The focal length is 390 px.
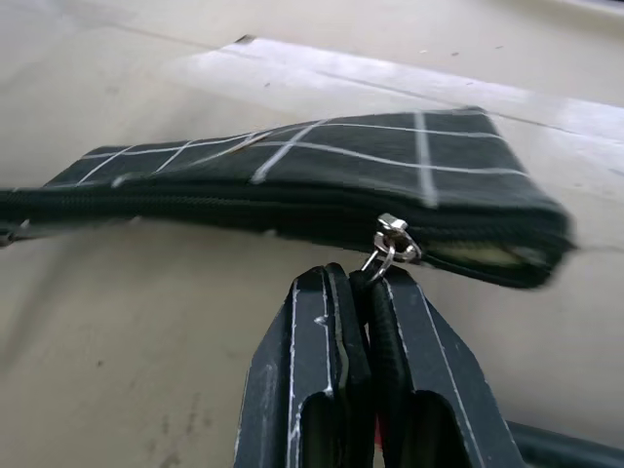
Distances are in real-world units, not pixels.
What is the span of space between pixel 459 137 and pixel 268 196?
0.07 meters

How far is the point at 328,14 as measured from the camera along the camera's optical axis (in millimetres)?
246

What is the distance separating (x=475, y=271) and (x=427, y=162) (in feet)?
0.12

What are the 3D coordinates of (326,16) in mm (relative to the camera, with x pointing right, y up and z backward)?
(12, 140, -245)

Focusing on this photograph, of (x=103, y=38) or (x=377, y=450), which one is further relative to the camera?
(x=103, y=38)

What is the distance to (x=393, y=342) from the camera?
2.53 inches

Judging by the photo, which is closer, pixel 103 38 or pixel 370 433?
pixel 370 433

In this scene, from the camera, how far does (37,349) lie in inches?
6.05

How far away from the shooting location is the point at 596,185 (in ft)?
0.51

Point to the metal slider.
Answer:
[394, 240]

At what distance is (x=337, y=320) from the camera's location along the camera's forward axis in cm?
7.0

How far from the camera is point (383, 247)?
0.09 metres

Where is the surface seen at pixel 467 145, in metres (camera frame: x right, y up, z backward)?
(0.051, 0.029, -0.123)

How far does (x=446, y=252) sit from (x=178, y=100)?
19.7cm

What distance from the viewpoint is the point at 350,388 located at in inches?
2.41

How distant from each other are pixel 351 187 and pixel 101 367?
0.394 ft

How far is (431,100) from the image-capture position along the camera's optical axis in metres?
0.19

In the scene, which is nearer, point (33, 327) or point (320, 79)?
point (33, 327)
